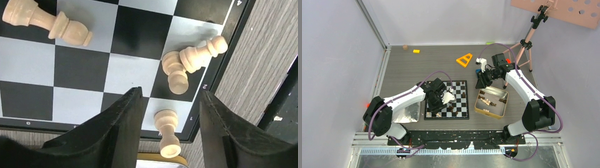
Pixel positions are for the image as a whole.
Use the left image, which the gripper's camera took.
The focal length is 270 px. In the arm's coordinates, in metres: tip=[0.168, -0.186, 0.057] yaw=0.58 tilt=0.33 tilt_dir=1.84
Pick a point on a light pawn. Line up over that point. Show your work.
Light pawn: pixel (167, 132)
Going straight down, the gripper lands at: (166, 80)
Offset right in the image ≈ 0.000 m
Offset up in the image ≈ -0.044 m
Image right, in the arm's axes = (cos(yaw), sin(yaw)) = (cos(0.58), sin(0.58)) = (0.836, 0.548)
Image up, in the arm's axes = (-sin(yaw), cos(yaw)) = (-0.548, 0.836)
Move = offset right × image right + offset up × image up = 0.000 × (0.836, 0.548) + (-0.044) × (-0.548, 0.836) = (0.024, -0.037) m
Target = tip + move = (0.168, -0.186) + (0.024, -0.037) = (0.192, -0.223) m
Length of the move = √(0.024² + (-0.037)²) = 0.044 m
Already lined up (within 0.02 m)? 0.044 ≥ 0.02, so no
